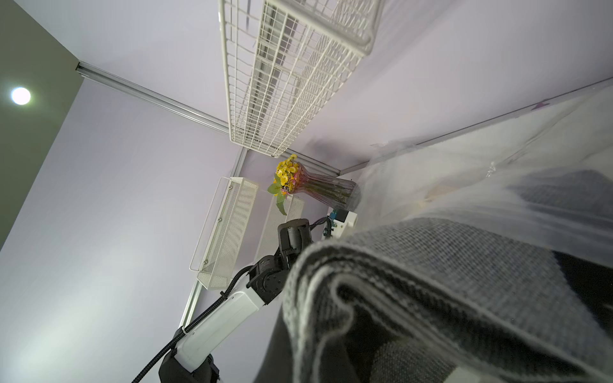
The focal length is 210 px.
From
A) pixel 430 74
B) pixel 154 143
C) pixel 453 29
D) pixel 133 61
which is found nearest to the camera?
pixel 453 29

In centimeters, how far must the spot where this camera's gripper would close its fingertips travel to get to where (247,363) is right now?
85.2

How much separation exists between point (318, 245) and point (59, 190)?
936mm

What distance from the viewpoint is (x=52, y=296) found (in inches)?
24.90

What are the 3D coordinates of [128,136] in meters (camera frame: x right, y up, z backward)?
(-0.574, 0.160, -0.707)

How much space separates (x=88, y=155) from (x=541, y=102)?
3.556ft

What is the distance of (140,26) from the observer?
17.13 inches

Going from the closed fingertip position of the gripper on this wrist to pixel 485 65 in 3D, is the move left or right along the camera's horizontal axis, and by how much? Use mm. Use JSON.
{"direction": "right", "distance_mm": 253}

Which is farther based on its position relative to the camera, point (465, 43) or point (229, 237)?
point (229, 237)

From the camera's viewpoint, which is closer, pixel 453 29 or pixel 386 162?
pixel 453 29

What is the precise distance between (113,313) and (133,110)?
0.608m

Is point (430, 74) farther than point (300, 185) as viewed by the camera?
No

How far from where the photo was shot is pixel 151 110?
0.728 metres

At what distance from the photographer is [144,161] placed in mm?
714

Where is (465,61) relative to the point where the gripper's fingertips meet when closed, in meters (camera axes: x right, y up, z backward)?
(0.228, 0.217, -0.206)

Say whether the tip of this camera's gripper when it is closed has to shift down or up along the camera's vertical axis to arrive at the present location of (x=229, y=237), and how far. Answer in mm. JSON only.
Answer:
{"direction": "down", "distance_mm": 90}

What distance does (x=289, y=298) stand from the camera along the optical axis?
0.258 ft

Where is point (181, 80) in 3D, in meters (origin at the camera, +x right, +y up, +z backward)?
(-0.337, 0.279, -0.596)

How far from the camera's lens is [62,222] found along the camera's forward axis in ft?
2.127

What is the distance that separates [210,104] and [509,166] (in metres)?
0.734

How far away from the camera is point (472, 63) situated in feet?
0.985

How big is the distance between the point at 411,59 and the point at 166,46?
1.642 ft

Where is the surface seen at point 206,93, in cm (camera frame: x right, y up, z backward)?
(-27.8, 25.6, -62.1)

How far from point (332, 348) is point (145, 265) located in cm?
84.2

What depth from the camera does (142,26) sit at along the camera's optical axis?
433 mm

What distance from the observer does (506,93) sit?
1.066 ft

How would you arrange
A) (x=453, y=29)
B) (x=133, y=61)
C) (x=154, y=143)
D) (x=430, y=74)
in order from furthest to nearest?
1. (x=154, y=143)
2. (x=133, y=61)
3. (x=430, y=74)
4. (x=453, y=29)
